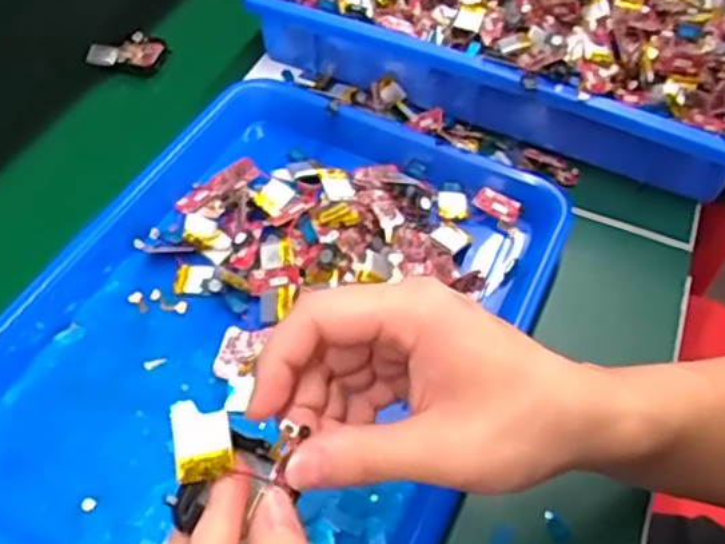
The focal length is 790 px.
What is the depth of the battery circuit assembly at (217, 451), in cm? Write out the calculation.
Edges: (172, 442), (303, 440)
Physical span ≈ 4.5 cm
Span in the image = √((303 - 172)² + (442 - 440)²) = 131 px
Depth = focal length × physical span / span in the image = 790 × 4.5 / 131 = 27.1 cm
